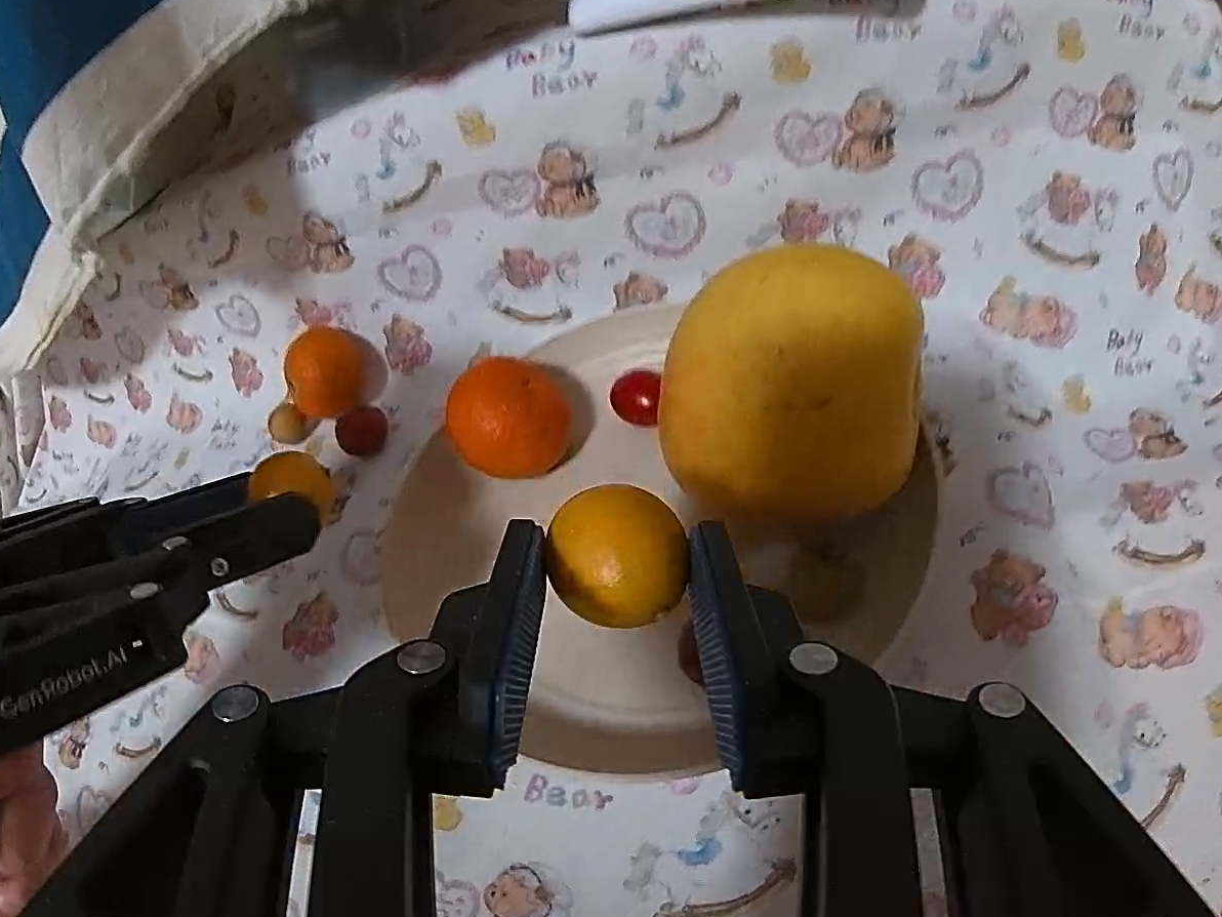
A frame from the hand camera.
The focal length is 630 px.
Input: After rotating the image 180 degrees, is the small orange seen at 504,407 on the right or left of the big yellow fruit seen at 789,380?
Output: right
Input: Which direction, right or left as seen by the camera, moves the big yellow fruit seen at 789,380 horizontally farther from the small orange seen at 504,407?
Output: right
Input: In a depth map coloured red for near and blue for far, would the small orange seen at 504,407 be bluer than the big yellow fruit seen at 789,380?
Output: yes
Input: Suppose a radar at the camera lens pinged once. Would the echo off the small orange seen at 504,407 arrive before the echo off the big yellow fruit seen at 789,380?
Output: no
